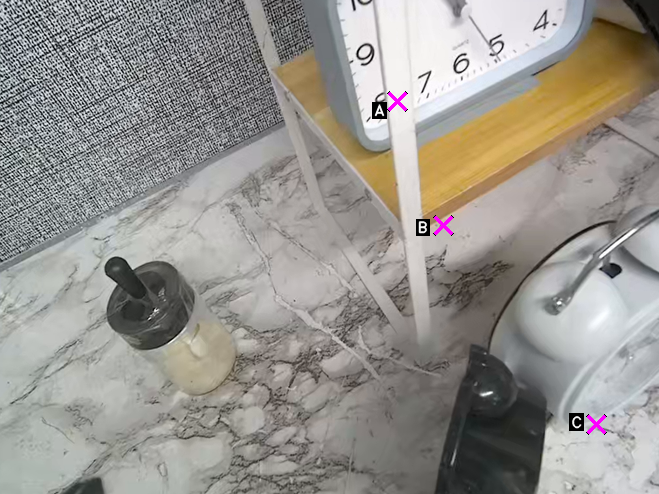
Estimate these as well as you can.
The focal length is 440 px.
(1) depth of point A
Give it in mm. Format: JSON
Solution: {"value_mm": 176}
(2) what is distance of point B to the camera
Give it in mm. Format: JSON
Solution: {"value_mm": 421}
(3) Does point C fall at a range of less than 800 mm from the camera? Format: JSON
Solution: {"value": true}
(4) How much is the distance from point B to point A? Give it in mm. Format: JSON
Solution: {"value_mm": 260}
